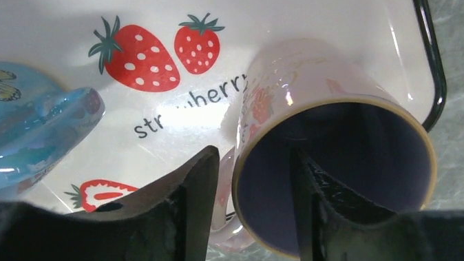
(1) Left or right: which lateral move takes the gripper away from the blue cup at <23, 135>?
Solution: right
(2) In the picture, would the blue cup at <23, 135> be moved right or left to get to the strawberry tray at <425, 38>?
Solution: right
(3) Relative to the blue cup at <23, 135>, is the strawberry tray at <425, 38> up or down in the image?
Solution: up
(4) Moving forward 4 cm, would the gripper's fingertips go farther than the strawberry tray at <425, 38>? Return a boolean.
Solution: false
